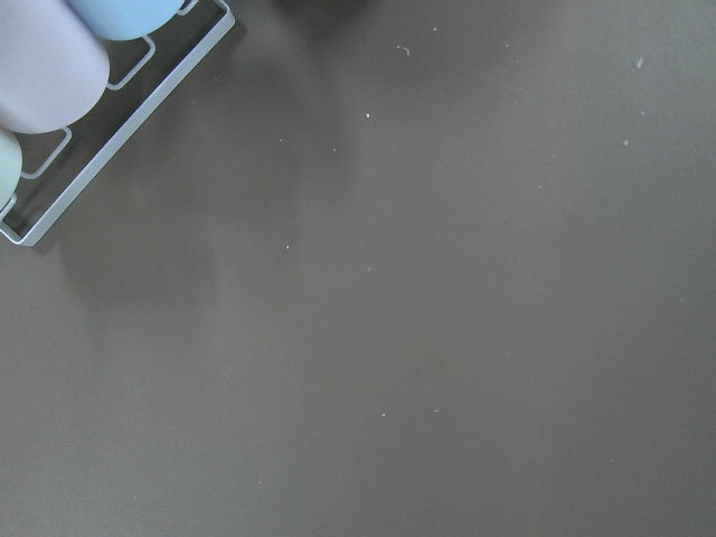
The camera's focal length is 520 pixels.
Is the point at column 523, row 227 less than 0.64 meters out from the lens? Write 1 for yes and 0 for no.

1

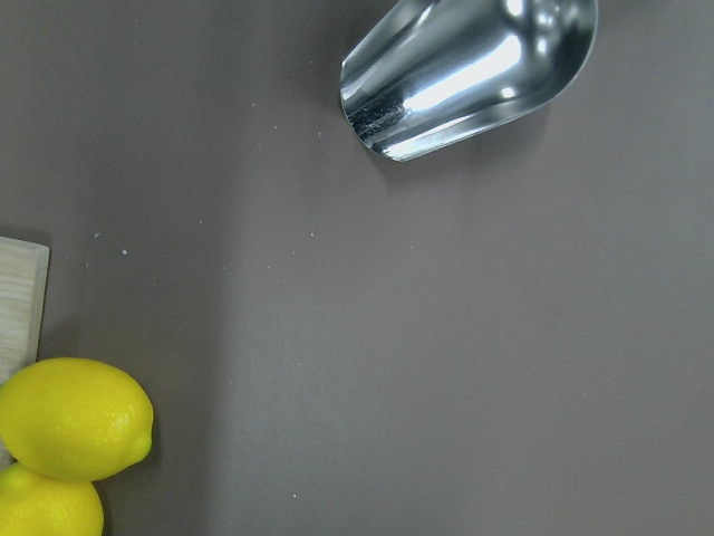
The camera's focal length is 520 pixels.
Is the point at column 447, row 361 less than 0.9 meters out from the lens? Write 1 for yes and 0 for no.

1

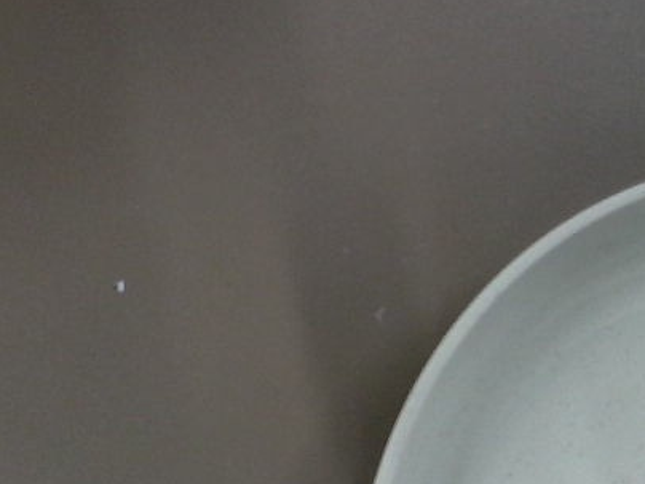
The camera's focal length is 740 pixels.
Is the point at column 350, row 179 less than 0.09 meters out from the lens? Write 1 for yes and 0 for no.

0

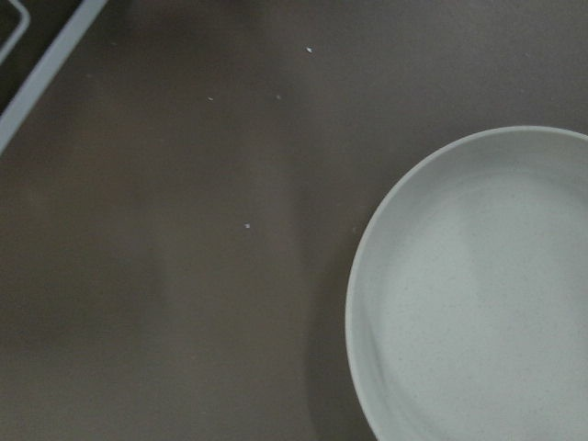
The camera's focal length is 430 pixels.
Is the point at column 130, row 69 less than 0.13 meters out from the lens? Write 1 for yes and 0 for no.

0

